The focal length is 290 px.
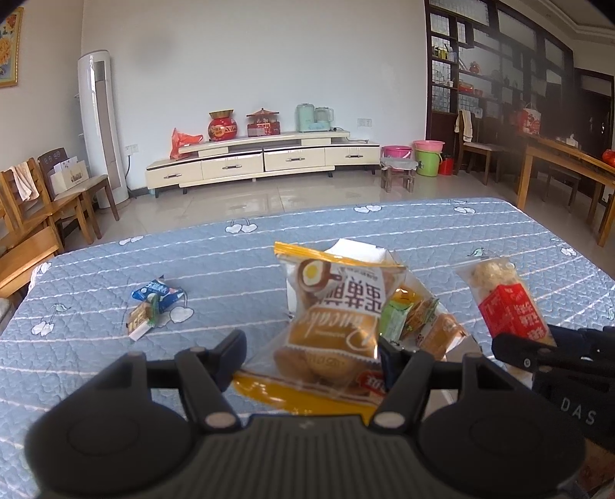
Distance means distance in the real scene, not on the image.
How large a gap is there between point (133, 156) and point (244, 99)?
1179 millimetres

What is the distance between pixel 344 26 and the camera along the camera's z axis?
1967 millimetres

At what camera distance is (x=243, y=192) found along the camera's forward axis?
7.498 feet

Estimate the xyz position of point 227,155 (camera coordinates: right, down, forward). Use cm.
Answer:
(-67.4, -97.4, 226.1)

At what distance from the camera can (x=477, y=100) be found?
2.61 meters

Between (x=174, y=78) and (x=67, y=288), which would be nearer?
(x=67, y=288)

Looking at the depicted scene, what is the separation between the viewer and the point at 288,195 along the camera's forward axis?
7.043 ft

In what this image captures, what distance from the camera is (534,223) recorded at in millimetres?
579

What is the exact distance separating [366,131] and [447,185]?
0.93 m

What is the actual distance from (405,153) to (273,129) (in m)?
1.24

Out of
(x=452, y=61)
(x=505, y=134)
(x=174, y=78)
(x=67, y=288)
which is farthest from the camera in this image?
(x=505, y=134)

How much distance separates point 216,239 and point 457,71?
3454mm

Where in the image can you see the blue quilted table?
(231, 269)

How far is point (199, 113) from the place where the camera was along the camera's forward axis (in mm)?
2194

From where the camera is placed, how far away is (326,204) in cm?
198.4

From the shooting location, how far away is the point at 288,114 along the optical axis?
2.35m

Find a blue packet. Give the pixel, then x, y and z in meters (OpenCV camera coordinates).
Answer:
(158, 292), at (-0.199, 0.030, 0.350)

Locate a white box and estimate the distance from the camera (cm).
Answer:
[361,250], 39.9 cm

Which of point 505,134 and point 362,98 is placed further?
point 505,134

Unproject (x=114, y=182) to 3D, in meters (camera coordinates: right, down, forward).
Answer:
(-1.772, -0.809, 2.149)
